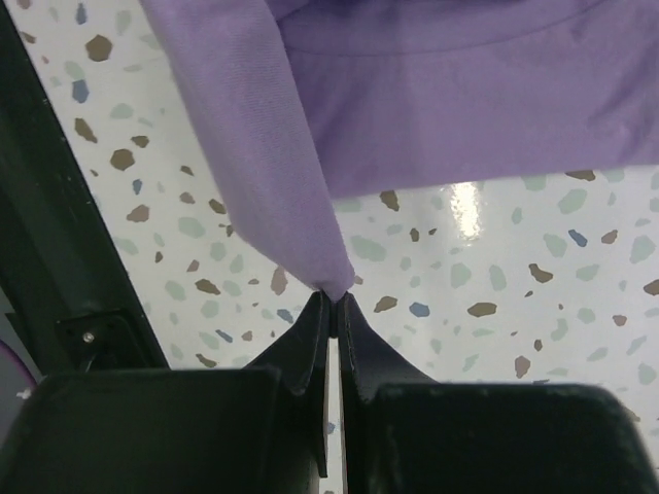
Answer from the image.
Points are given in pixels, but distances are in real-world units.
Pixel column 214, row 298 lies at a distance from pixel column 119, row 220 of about ninety-two millimetres.
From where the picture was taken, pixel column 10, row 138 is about two hundred eighty-four millimetres away.
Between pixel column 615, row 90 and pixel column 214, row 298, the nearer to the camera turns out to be pixel column 615, row 90.
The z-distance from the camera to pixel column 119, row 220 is three hundred four millimetres.
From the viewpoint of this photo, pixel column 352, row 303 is one hundred thirty-two millimetres away.
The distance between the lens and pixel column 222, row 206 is two hundred ninety millimetres.
